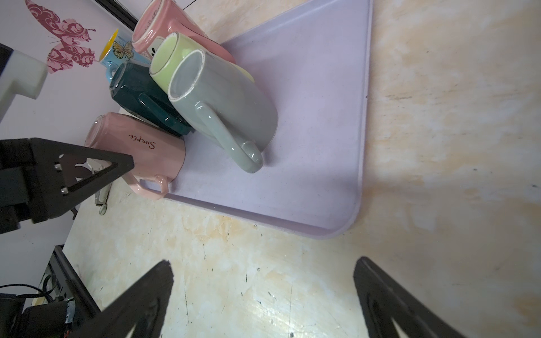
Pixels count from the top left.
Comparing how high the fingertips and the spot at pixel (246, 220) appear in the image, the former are lower.
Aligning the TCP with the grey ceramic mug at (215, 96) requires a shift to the left.
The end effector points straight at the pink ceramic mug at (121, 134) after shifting 19.3cm to the left and 0.6cm up.
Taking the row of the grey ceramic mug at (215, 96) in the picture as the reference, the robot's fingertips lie below it.
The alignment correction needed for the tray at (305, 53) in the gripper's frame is 5.1cm to the right and 9.6cm up.
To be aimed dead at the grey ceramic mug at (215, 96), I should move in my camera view up.
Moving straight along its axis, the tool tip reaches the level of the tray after 21.4cm.
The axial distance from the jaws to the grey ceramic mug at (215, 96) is 11.2cm.
